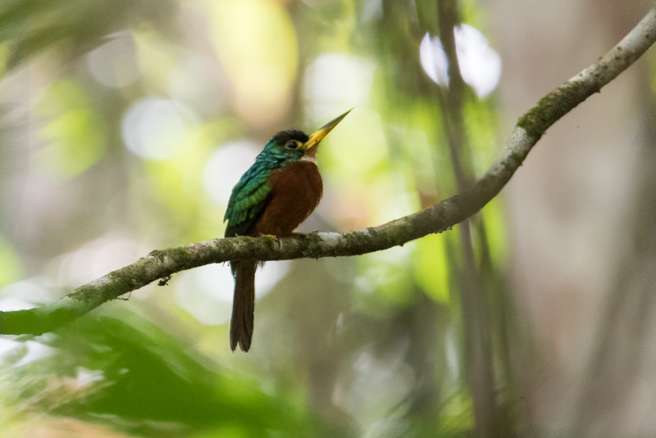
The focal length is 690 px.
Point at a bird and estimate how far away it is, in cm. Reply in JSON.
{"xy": [271, 209], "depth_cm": 53.9}
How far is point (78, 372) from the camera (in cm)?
20.7
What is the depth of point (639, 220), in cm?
27.0
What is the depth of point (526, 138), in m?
0.390
